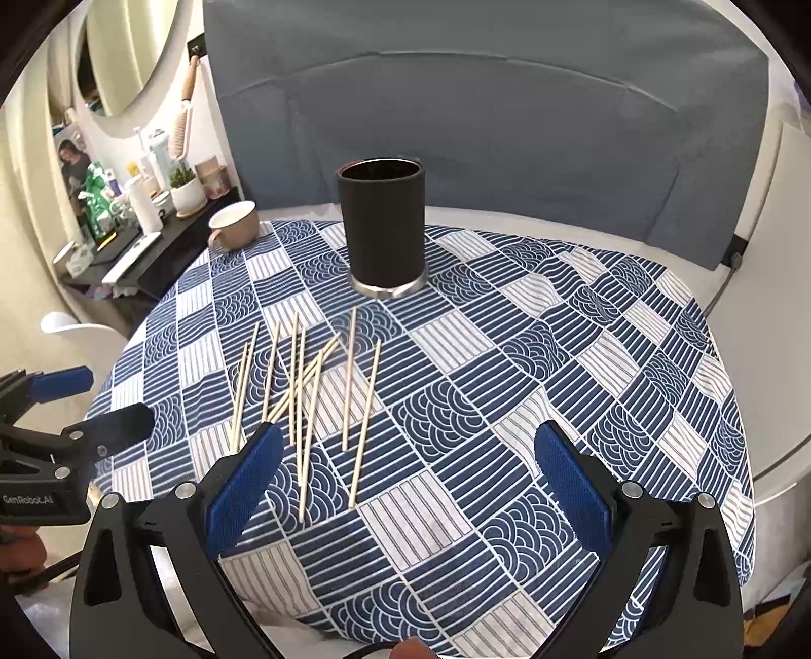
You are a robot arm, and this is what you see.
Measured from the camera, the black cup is 312 mm away.
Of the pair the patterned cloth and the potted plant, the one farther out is the potted plant.
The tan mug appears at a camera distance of 485 mm.
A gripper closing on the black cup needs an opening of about 98 mm.
